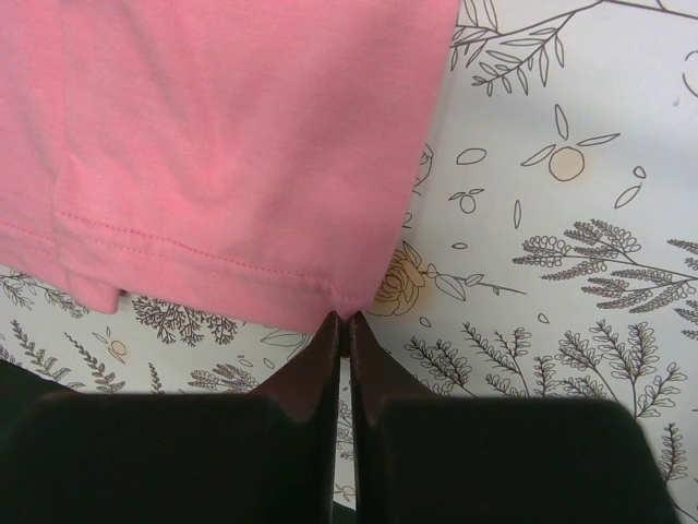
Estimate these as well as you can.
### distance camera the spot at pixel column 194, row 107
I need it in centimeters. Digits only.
13.0

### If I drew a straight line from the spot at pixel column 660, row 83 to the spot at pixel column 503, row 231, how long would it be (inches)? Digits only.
2.1

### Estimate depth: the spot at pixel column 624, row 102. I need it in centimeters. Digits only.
10.8

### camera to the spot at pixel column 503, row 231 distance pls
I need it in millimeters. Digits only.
128

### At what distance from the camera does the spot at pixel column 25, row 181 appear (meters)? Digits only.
0.155

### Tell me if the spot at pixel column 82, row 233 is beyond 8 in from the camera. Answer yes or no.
no

